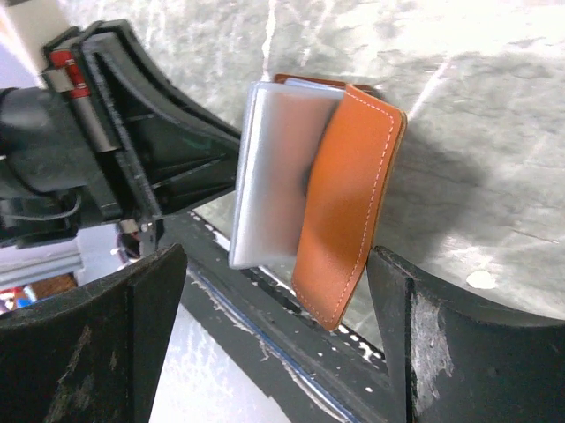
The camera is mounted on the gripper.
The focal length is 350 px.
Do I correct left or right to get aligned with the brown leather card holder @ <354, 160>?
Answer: Right, no doubt.
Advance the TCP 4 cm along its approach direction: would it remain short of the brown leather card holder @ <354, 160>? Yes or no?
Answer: No
